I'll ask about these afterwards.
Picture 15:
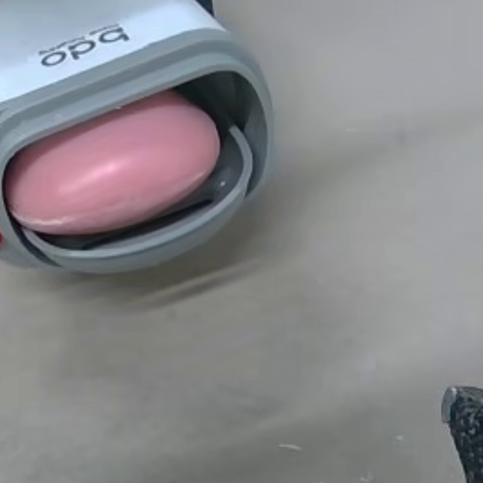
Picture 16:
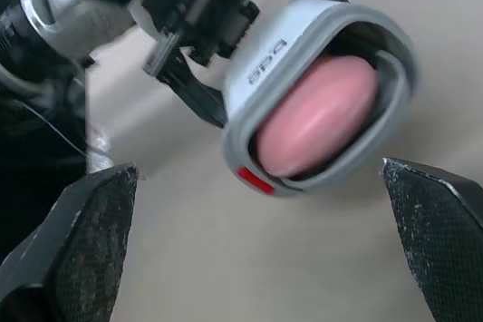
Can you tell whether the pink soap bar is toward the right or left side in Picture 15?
left
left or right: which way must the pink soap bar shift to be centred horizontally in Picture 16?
left
